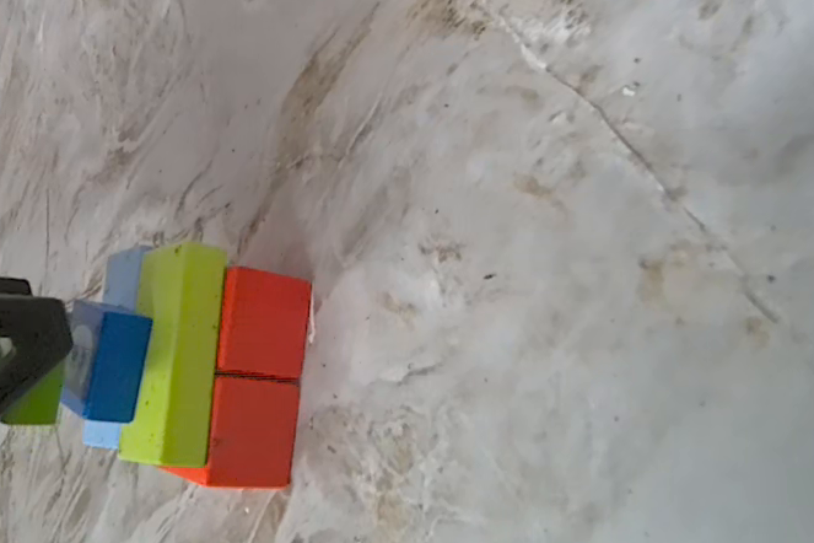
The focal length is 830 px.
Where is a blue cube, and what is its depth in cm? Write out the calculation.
Location: (104, 332)
Endpoints: (100, 420), (111, 307)
Size in the image = sqrt((111 - 100)^2 + (420 - 307)^2) = 114 px
Real size: about 3.1 cm
Distance = focal length * real size / size in the image = 830 * 3.1 / 114 = 22.6 cm
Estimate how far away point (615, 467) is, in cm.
16.8
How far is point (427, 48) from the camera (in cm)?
24.1
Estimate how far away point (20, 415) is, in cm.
22.6
